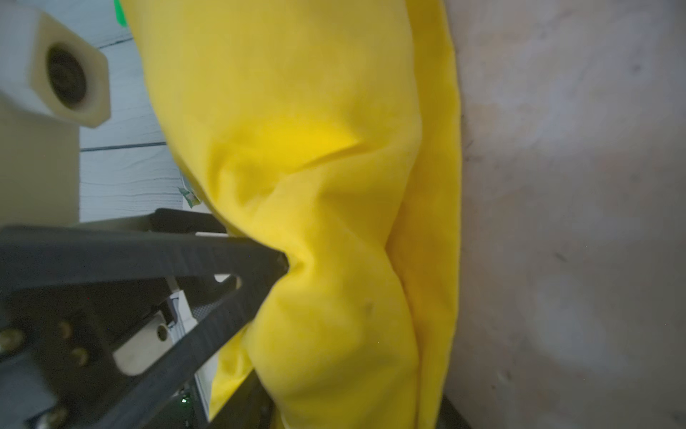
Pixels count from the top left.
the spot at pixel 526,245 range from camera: 7 centimeters
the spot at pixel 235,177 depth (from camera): 7 centimeters
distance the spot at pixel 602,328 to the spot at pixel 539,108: 5 centimeters
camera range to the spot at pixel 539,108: 6 centimeters
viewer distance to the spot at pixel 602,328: 6 centimeters
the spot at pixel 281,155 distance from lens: 7 centimeters
